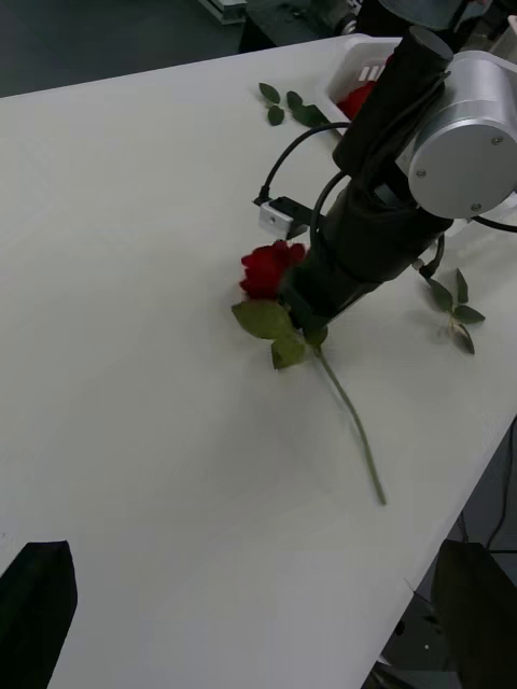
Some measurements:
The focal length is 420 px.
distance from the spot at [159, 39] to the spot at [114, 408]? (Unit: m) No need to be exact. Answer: approximately 2.32 m
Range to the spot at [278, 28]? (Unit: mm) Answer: approximately 2110 mm
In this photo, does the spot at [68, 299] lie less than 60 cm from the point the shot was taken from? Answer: yes
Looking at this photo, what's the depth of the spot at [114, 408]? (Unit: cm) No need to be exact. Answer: approximately 39 cm
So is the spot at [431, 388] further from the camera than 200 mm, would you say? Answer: yes
